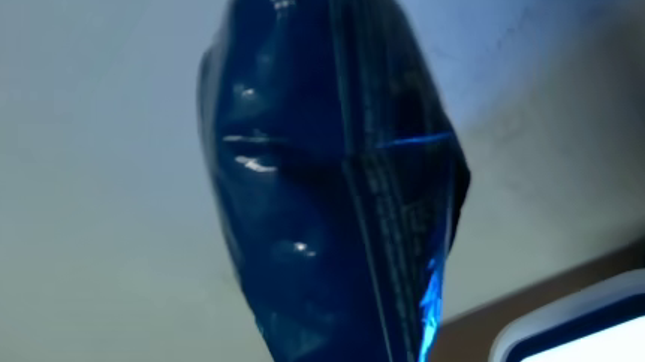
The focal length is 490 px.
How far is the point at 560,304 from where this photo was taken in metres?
0.166

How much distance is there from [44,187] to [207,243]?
0.081m

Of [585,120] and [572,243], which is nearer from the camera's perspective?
[585,120]

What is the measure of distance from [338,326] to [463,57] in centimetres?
11.5

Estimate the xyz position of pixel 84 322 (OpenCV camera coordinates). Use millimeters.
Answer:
(-178, 106, 369)

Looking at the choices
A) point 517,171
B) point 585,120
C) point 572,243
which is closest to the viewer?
point 585,120

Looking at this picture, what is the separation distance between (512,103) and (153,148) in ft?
0.457

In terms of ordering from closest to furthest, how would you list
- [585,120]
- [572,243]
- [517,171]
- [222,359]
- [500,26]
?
1. [500,26]
2. [585,120]
3. [517,171]
4. [572,243]
5. [222,359]

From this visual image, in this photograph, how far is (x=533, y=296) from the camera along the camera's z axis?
27.6 cm

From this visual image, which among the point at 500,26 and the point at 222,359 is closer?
the point at 500,26

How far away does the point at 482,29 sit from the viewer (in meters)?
0.144

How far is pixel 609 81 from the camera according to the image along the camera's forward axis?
15.3 centimetres

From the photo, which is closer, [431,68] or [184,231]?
[431,68]

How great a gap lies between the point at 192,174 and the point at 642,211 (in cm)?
19.8

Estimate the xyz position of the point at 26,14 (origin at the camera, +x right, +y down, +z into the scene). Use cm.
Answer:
(-9.2, -5.2, 15.2)

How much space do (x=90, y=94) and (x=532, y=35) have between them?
15.2 centimetres

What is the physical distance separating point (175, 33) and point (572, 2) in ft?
0.388

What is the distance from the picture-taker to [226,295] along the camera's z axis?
30.6cm

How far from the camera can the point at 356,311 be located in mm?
62

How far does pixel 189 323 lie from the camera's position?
35.4cm

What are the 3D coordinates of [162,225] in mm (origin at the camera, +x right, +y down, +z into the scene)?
(-80, 22, 247)

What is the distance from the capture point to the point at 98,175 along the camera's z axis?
21.8cm

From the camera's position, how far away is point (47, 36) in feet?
0.522
